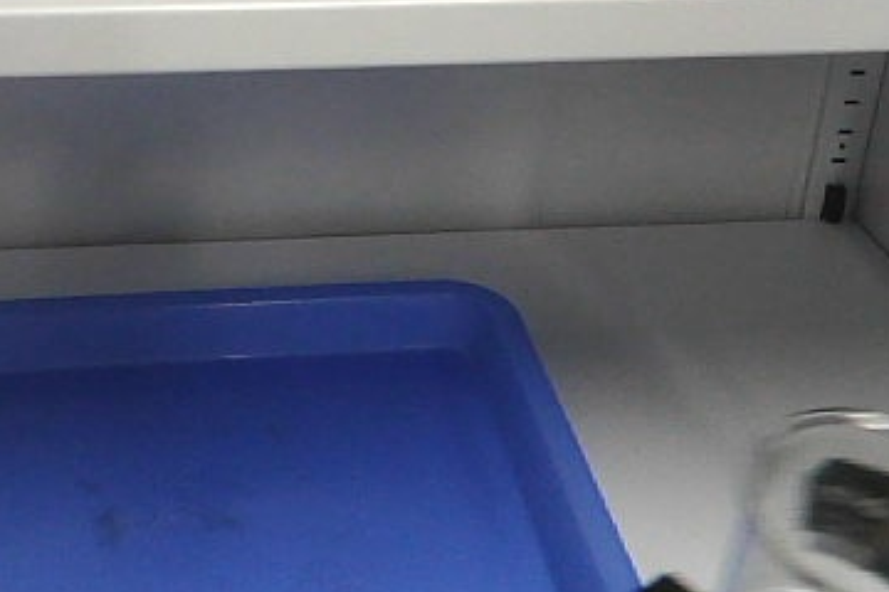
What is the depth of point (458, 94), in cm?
73.9
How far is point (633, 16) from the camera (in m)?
0.33
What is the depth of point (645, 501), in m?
0.55
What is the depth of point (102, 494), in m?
0.55
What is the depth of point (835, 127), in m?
0.76
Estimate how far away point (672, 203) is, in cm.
78.3
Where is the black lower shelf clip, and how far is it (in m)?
(835, 193), 0.779 m
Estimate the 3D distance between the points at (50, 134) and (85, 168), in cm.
3.0
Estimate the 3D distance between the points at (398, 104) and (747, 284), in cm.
23.2
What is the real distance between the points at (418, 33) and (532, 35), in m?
0.03
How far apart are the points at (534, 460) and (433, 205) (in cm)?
24.9
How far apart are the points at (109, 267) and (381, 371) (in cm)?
19.0
